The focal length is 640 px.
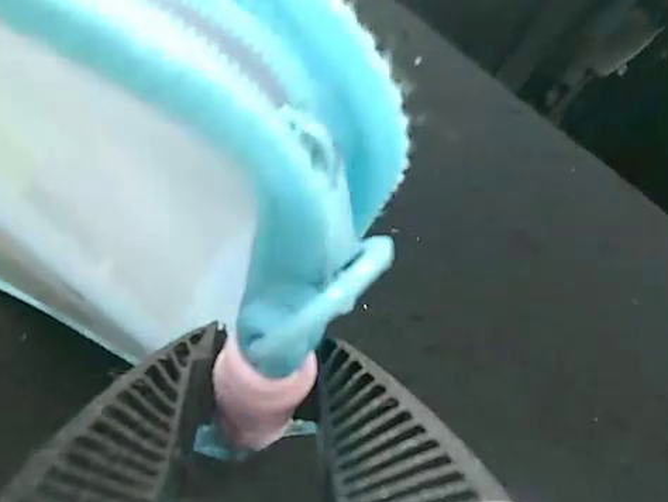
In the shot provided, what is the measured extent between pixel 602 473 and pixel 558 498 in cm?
3.1

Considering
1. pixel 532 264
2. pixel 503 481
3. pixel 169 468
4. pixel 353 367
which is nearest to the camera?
pixel 169 468

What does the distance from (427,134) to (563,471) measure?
0.674 ft

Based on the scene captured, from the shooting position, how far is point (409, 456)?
94 mm

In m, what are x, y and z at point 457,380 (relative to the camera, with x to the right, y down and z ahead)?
(0.057, 0.060, 0.304)

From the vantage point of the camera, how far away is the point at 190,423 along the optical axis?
0.333ft

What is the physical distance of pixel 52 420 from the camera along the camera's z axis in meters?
0.227

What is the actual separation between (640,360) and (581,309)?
0.039 metres

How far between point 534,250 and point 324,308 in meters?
0.293

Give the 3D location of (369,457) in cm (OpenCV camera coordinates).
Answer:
(0.5, 3.0, 9.4)

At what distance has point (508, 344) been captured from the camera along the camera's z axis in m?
0.328

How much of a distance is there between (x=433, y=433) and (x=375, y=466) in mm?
10

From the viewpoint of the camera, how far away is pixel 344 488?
8.9 centimetres

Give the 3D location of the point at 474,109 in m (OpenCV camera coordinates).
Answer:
(0.094, -0.096, 0.435)

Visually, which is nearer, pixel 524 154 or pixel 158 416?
pixel 158 416

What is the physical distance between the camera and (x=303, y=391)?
11.6 centimetres

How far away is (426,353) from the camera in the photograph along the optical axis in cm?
30.6

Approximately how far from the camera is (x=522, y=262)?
1.196ft

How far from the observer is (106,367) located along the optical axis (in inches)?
9.63

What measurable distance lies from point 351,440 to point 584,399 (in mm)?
260

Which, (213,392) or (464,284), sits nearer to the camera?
(213,392)

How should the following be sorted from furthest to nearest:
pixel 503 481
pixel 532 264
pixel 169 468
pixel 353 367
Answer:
pixel 532 264
pixel 503 481
pixel 353 367
pixel 169 468
